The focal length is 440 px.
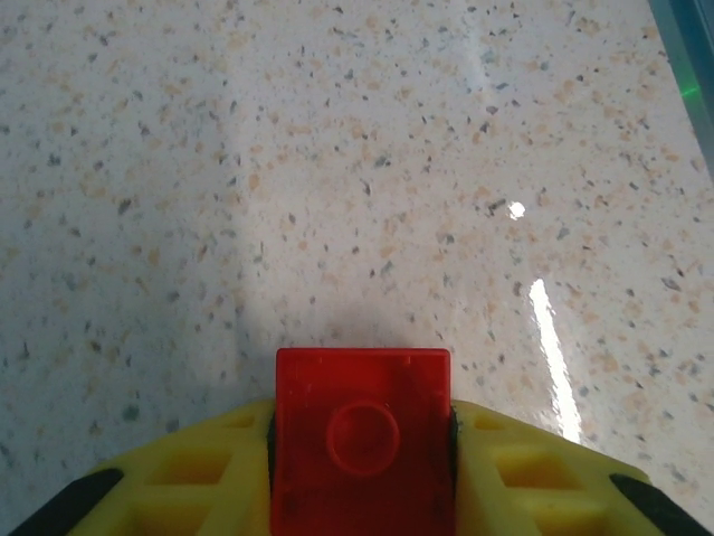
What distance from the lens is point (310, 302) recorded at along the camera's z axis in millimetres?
105

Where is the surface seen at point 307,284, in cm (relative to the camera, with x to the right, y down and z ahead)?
(-1.2, 0.4, 10.5)

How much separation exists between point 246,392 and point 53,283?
5.4 cm

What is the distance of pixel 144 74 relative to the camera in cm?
11.6

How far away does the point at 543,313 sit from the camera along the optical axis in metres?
0.105

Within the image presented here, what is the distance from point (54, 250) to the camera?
10.6 cm

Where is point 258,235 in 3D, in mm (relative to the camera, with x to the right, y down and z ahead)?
(-24, -8, 108)

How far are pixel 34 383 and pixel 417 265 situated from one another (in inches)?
3.70

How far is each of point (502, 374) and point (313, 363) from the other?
0.049 metres

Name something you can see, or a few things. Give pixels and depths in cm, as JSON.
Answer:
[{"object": "red lego", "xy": [364, 389], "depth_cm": 7.8}]

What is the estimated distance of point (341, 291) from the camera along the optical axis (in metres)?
0.105

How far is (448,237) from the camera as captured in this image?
4.26 inches

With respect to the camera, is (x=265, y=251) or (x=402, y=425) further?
(x=265, y=251)

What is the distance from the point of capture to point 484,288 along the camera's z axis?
10.6 cm

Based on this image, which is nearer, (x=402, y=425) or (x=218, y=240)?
(x=402, y=425)

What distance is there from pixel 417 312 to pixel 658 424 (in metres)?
0.062

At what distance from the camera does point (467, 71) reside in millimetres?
118
